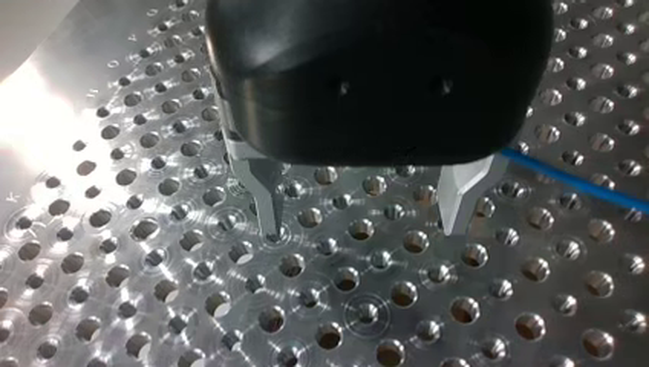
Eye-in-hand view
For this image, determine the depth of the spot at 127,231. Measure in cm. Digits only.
18.1
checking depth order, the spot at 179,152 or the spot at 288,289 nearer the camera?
spot at 288,289
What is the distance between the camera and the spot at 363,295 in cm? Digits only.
15.9
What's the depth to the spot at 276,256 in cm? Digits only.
17.0
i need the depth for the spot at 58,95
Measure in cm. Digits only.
22.5
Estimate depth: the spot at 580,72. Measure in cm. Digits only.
20.3
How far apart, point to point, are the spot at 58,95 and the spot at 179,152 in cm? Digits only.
7.7
